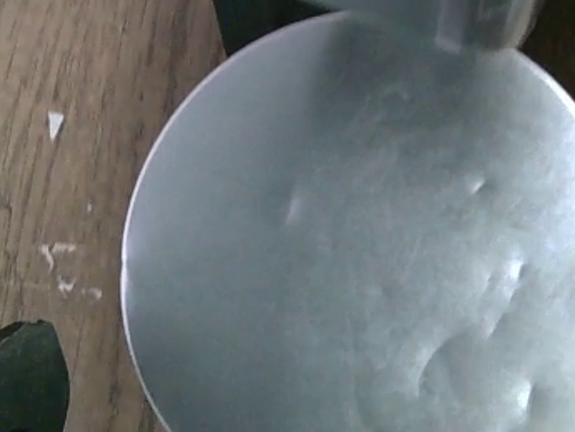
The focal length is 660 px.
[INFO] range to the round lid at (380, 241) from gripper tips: 2 cm.
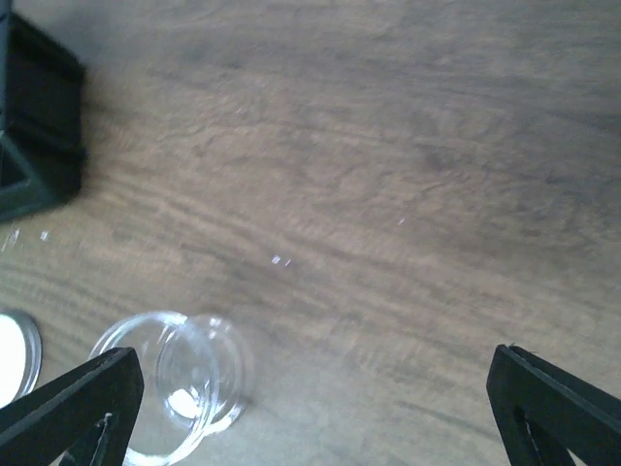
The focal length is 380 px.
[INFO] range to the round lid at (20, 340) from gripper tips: 33 cm.
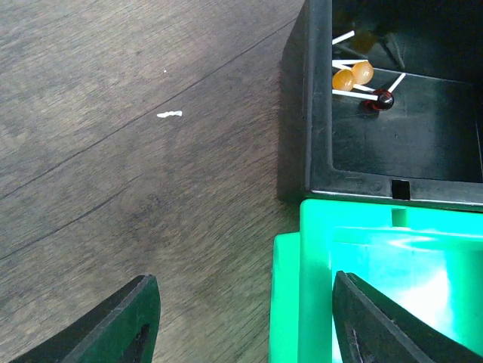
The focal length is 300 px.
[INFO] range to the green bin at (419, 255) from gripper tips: 14 cm.
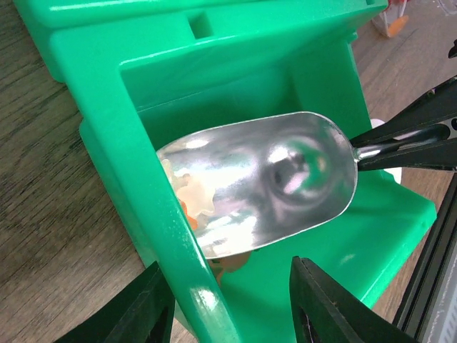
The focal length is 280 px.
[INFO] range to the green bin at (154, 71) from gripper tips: 7 cm.
